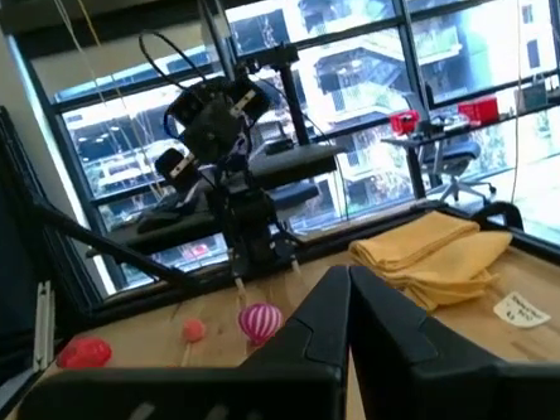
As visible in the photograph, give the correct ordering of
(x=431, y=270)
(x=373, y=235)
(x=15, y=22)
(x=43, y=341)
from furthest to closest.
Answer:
(x=15, y=22) > (x=373, y=235) > (x=43, y=341) > (x=431, y=270)

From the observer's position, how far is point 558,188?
3.818 metres

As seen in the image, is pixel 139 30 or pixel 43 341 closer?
pixel 43 341

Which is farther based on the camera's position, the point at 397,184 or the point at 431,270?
the point at 397,184

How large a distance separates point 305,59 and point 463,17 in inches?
61.12

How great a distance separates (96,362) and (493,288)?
0.536 meters

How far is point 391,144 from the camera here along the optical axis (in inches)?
133.76

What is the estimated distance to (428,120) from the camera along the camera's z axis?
298.8cm

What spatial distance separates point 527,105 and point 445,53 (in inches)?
45.20

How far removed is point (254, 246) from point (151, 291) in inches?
8.42

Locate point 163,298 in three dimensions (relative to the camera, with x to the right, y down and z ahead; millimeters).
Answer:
(-209, 160, 756)

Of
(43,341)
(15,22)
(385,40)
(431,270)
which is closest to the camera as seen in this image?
(431,270)

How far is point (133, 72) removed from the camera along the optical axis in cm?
348.9

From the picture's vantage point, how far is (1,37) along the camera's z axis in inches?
119.80

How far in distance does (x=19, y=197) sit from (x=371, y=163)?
10.856ft

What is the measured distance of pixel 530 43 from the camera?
373.0 centimetres

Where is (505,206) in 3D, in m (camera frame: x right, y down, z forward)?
(0.393, -0.007, 0.684)

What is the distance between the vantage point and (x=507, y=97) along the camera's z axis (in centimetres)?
327.5

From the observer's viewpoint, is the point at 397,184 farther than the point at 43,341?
Yes

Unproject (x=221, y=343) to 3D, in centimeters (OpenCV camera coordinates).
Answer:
(-7.7, 17.9, 55.2)

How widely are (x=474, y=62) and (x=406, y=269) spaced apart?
387.8 centimetres

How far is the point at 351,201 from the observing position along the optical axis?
3765 millimetres

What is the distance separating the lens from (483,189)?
12.285 feet
